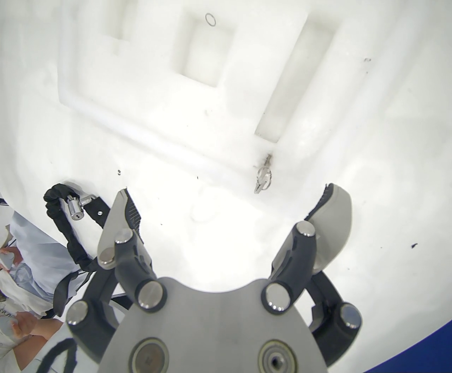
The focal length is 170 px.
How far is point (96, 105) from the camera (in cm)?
18.5
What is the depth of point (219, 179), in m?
0.179
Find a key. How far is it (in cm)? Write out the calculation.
Pixel: (263, 175)
Edge pixels: (262, 190), (268, 154)
Apparent span = sqrt((268 - 262)**2 + (190 - 154)**2) = 36 px
Actual span ~ 3.4 cm
Distance = focal length * actual span / apparent span = 170 * 3.4 / 36 = 16.1 cm
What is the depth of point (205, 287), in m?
0.304
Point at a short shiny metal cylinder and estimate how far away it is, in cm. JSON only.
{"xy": [75, 208], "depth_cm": 27.8}
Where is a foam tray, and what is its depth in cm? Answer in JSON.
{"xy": [247, 70], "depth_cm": 13.9}
